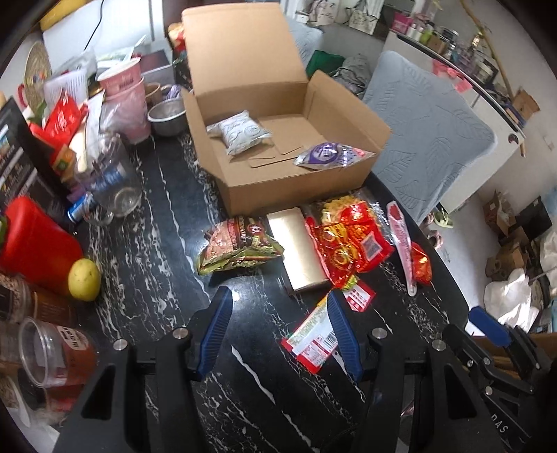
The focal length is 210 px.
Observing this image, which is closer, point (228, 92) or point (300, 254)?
point (300, 254)

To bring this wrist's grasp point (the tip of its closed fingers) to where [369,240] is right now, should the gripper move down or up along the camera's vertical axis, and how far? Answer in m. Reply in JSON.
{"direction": "up", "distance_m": 0.029}

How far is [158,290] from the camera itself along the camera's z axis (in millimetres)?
238

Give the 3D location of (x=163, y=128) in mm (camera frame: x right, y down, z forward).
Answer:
(-216, -204, 326)

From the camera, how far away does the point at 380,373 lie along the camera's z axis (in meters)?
0.05

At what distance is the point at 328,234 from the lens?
24.8 centimetres

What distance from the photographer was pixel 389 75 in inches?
17.83

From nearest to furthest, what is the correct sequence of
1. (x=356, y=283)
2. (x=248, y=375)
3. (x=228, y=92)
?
1. (x=248, y=375)
2. (x=356, y=283)
3. (x=228, y=92)

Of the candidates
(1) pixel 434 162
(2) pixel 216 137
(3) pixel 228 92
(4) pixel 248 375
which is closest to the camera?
(4) pixel 248 375

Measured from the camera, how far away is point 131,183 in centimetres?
29.0

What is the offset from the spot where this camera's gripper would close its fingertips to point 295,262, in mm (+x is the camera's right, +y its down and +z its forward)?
(20, -5, 107)

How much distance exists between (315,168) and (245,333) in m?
0.27

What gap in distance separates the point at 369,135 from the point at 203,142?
9.60 inches

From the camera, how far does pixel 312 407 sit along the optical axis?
7.72 inches

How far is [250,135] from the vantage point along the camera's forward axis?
32.4cm

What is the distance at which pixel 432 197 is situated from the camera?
521 millimetres

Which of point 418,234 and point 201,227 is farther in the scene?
point 418,234

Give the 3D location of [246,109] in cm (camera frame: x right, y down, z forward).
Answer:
(-6.2, -25.0, 36.9)

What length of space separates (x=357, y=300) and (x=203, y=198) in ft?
0.85

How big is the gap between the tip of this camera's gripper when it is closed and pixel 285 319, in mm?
132

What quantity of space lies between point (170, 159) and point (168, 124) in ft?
0.23

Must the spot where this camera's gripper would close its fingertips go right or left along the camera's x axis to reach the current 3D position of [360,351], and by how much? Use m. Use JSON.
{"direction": "right", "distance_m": 0.031}

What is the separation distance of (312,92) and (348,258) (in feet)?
1.12

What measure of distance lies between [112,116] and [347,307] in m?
0.38

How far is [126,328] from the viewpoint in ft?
0.68

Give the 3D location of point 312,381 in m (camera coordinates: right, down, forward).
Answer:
(0.042, 0.175, 0.212)

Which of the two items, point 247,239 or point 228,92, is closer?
point 247,239
